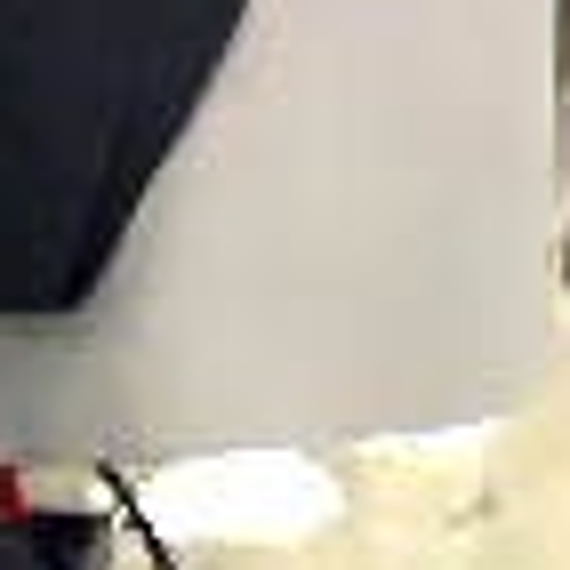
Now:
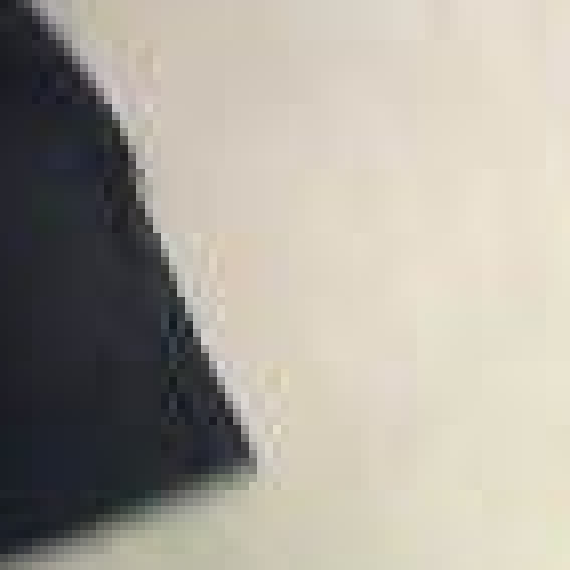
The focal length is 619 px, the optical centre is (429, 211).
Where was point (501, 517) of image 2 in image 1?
[353, 362]
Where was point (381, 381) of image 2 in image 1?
[267, 177]
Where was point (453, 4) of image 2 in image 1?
out of view
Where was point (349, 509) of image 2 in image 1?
[215, 276]
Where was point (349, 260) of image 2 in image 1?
[263, 72]
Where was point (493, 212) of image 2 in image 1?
[394, 81]
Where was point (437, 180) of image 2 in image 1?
[348, 39]
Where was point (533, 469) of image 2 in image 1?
[394, 330]
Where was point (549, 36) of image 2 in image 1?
out of view
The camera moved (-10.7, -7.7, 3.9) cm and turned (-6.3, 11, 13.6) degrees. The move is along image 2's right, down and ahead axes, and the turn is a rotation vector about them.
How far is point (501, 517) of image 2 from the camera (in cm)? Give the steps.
Same point in image 1: (353, 362)
Lens distortion: too large to triangulate
Estimated depth ~ 24.7 cm
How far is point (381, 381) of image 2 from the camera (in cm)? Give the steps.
Same point in image 1: (267, 177)
Lens distortion: small
Corrected for the turn = (267, 177) rotated by (6.3, -11, -13.6) degrees = (118, 161)
Parallax in x = 118 - 381 = -263 px
Pixels from centre = 118 - 429 = -311 px
Depth = (focal length * move right - pixels from centre * move ahead) / parallax = (619 * (-10.7) - (-311) * 3.9) / (-263) = (-6623.3 - (-1212.9)) / (-263) = -5410.4 / (-263) = 20.6 cm
